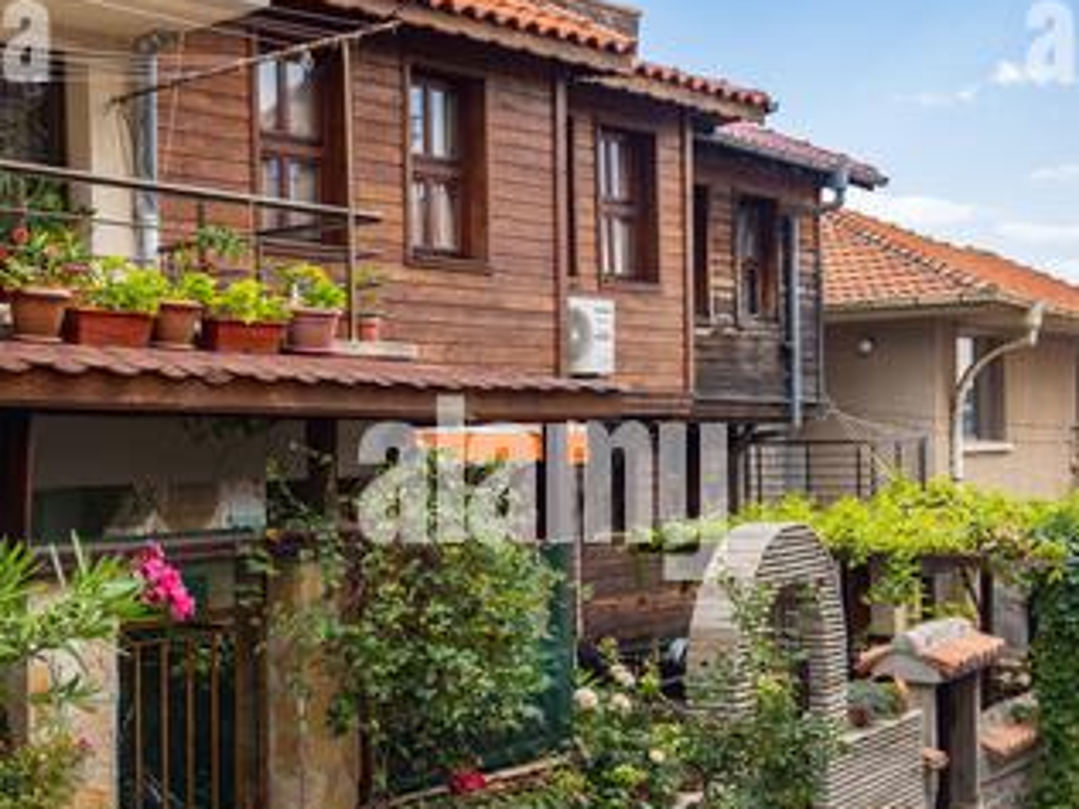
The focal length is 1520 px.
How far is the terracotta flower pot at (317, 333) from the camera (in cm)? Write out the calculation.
Opposite edges: (287, 331), (339, 331)
Physical size ≈ 31.7 cm
Apparent size = 339 - 287 = 52 px
Distance = focal length * physical size / apparent size = 1520 * 31.7 / 52 = 926.6 cm
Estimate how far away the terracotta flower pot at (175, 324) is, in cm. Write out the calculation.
Opposite edges: (154, 325), (201, 325)
Physical size ≈ 26.0 cm
Apparent size = 201 - 154 = 47 px
Distance = focal length * physical size / apparent size = 1520 * 26.0 / 47 = 840.9 cm
